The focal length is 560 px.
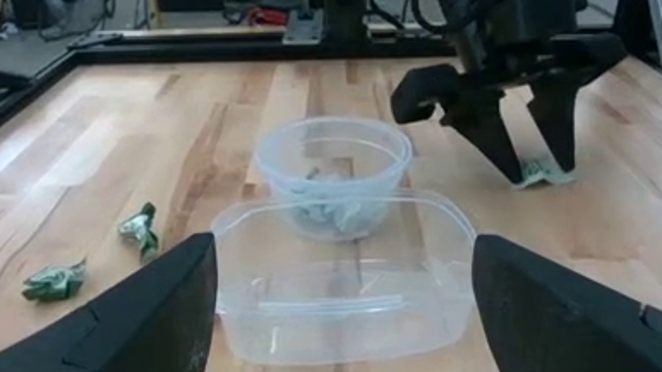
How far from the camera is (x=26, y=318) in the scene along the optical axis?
28.7 cm

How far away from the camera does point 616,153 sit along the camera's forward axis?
47.2 cm

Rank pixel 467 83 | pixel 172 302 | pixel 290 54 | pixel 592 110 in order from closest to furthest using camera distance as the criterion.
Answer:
pixel 172 302
pixel 467 83
pixel 592 110
pixel 290 54

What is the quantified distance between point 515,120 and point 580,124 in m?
0.06

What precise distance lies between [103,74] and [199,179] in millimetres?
294

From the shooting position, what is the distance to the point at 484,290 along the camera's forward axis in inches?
4.05

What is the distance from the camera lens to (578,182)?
0.43 m

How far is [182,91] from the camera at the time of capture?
59.1cm

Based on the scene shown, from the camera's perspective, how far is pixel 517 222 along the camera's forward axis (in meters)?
0.38

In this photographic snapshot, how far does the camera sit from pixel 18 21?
3.12 metres

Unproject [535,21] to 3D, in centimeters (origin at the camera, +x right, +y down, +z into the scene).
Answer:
(13.7, -11.1, 37.5)

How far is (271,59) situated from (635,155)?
41.5 cm

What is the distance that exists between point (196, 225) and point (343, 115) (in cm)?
21.4

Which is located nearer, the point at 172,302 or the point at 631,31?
the point at 172,302

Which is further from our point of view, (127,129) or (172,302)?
(127,129)

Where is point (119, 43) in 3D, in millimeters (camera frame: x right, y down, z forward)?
(-282, -190, 714)

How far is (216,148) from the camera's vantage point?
476 mm

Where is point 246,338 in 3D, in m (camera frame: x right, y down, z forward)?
(-0.042, 0.075, 0.276)

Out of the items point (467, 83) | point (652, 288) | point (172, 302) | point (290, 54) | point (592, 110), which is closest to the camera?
point (172, 302)

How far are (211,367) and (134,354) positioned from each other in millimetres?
212

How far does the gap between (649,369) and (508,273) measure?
0.03m

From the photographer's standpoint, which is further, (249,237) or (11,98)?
(11,98)

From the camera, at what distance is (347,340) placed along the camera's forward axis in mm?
276
